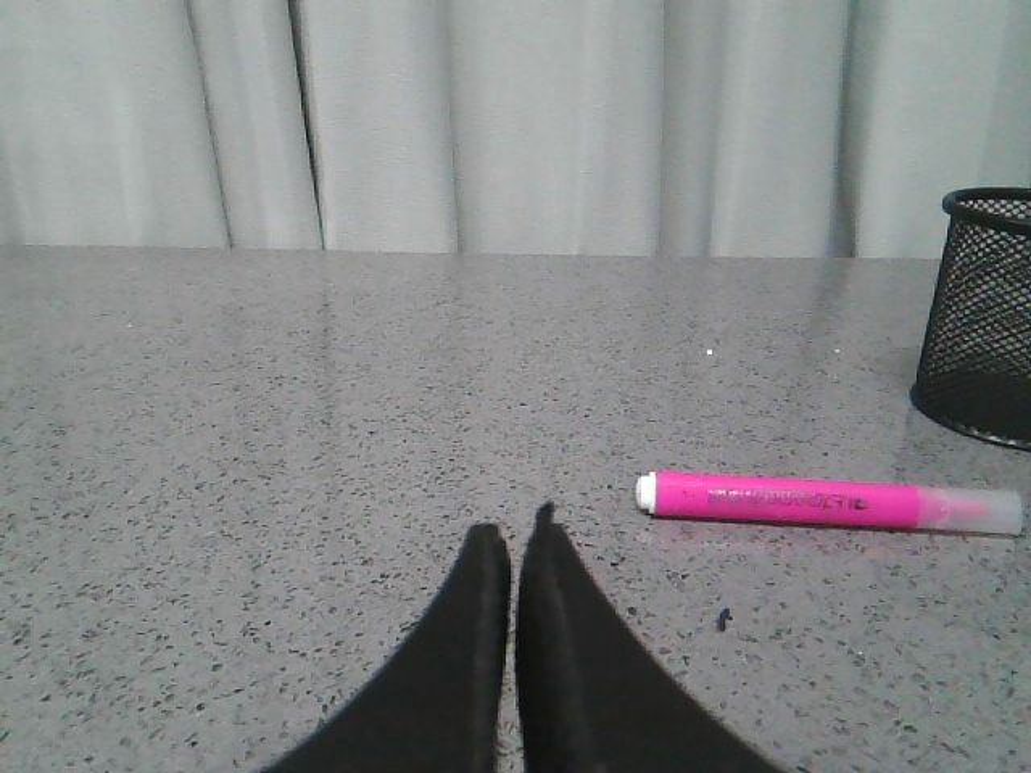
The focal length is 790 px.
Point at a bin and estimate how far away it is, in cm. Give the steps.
Position in the image: (978, 314)
Opposite edges: (971, 189), (971, 435)
Apparent size = 435 - 189 = 246 px
Actual size ≈ 11.6 cm
Depth = focal length × actual size / apparent size = 790 × 11.6 / 246 = 37.3 cm
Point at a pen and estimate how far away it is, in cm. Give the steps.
Position in the image: (830, 504)
Opposite edges: (828, 525), (830, 480)
Apparent size = √((830 - 828)² + (525 - 480)²) = 45 px
Actual size ≈ 1.6 cm
Depth = focal length × actual size / apparent size = 790 × 1.6 / 45 = 28.1 cm
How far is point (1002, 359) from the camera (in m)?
0.34
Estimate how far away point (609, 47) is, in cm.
55.7
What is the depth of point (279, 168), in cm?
59.3
